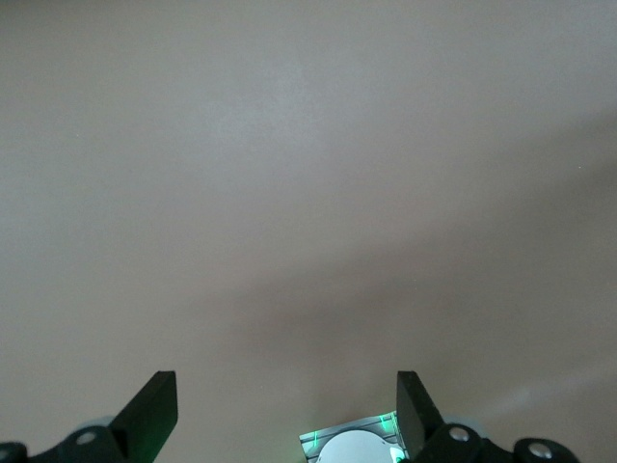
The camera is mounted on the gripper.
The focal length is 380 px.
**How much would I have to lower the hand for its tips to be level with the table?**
The fingertips are 48.4 cm off the table.

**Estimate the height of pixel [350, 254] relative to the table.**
Relative to the table, the height of pixel [350, 254] is 0.0 cm.

